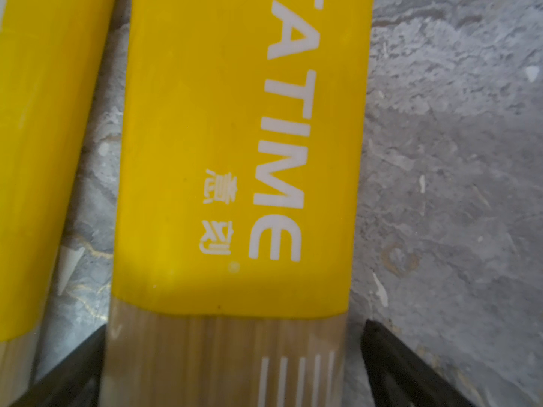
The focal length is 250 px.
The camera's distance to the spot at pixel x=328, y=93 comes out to 0.080 metres.
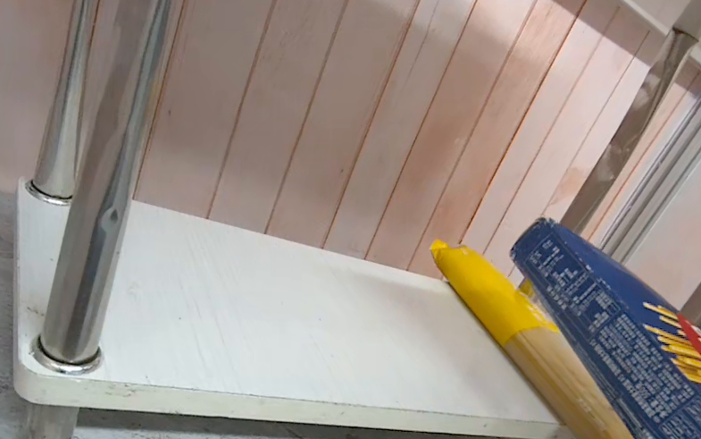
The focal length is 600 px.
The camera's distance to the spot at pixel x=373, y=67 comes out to 0.634 metres.
